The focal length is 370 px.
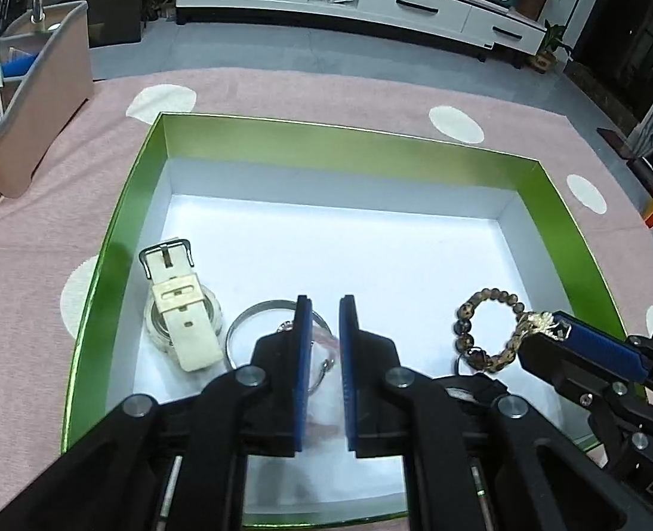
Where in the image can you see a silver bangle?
[259, 318]

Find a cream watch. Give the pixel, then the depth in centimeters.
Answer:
[182, 312], 14.5 centimeters

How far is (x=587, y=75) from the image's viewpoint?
1.938 m

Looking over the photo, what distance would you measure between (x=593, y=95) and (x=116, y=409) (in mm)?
2984

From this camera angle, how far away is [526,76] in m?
1.800

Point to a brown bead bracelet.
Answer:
[492,324]

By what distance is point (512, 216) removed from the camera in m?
0.277

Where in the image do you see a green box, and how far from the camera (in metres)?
(128, 216), 0.160 metres

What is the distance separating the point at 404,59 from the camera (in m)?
1.485

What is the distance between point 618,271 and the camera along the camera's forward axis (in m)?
0.304

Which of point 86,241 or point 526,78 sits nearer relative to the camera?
point 86,241

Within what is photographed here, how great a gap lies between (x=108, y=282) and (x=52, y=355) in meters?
0.084

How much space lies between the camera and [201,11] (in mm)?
1293

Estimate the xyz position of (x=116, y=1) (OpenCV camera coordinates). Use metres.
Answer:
(-0.849, -1.008, 0.992)

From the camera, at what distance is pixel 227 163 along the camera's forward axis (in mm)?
225

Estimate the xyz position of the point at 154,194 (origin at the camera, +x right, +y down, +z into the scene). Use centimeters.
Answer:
(-10.3, -4.0, 20.0)

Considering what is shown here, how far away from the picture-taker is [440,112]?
0.389 metres

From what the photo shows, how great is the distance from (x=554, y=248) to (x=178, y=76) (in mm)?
381

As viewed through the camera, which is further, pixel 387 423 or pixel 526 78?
pixel 526 78

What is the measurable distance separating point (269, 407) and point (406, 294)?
176 millimetres
